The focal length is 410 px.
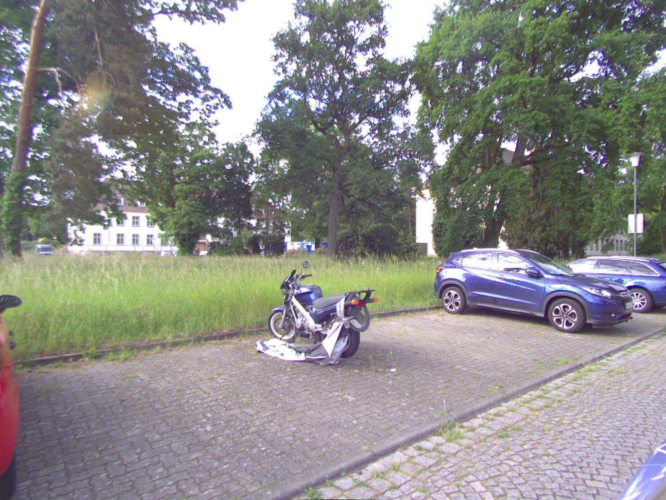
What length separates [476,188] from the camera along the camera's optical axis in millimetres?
28720

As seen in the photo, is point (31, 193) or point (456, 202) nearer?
point (31, 193)

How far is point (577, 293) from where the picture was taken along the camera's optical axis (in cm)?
801

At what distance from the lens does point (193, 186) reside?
47.0m

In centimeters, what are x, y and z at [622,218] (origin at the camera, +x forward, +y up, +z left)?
(5186, 387, -3663)

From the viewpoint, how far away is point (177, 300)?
7.62m

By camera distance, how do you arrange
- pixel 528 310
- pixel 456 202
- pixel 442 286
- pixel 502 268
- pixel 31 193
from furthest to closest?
pixel 456 202 → pixel 31 193 → pixel 442 286 → pixel 502 268 → pixel 528 310

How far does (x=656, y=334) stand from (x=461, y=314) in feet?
12.4

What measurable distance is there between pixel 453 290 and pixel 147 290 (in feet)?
22.5

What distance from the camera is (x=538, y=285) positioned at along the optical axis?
8.56 m

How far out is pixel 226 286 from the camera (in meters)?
8.05

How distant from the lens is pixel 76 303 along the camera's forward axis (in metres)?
6.81

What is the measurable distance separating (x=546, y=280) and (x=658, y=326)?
2.85m

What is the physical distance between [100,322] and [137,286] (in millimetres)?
1204

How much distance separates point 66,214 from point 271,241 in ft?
99.1

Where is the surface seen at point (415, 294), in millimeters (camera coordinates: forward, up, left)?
(11380, -1170, -2271)

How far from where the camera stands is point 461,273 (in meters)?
9.98

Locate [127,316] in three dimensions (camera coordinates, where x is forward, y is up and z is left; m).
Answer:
(6.75, -1.03, 3.33)

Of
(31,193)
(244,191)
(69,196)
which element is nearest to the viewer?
(69,196)

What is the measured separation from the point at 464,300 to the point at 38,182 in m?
22.7

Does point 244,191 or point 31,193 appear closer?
point 31,193

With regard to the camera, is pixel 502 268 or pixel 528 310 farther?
pixel 502 268

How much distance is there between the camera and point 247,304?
7993mm
